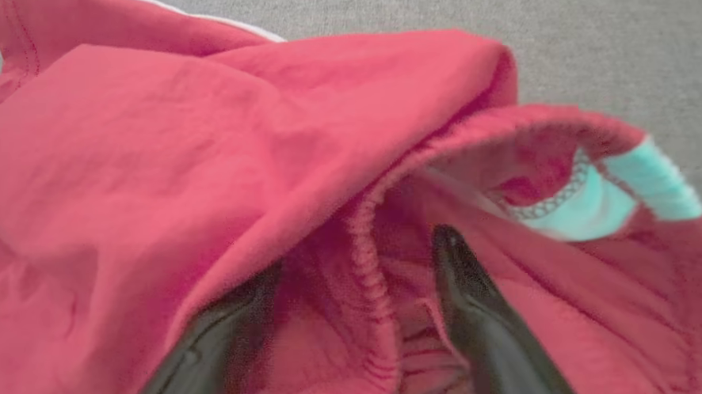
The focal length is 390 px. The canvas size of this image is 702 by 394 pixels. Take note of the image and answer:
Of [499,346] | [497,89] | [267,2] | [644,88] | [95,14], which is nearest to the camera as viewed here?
[499,346]

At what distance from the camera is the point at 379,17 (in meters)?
0.18

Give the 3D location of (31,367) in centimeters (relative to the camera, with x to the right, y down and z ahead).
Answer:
(-8.7, 4.6, 10.2)

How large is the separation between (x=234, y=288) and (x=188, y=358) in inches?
0.70

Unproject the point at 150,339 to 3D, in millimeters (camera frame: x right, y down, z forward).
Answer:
(-46, 33, 88)

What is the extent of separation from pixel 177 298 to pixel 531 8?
0.18 m

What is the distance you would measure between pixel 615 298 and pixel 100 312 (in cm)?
12.2

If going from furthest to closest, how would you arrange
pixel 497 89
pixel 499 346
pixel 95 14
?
pixel 95 14 → pixel 497 89 → pixel 499 346

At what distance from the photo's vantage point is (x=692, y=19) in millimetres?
160

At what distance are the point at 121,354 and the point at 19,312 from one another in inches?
2.30

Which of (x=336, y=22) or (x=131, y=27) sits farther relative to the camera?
(x=336, y=22)

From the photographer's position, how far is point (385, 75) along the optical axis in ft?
0.35

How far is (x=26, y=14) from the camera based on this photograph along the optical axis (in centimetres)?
17.4

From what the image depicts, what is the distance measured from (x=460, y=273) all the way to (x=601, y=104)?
0.10 metres

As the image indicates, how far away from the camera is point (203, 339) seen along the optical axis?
7.4cm

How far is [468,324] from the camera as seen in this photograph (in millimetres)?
78

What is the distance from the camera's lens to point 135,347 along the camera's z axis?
0.09 m

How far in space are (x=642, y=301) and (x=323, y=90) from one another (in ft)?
0.32

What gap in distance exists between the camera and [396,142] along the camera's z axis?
3.20 inches

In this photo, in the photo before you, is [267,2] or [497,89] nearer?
[497,89]

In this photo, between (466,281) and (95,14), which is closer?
(466,281)

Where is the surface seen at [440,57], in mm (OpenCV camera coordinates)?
(22, -35, 98)

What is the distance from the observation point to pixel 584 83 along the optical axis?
14.7 cm
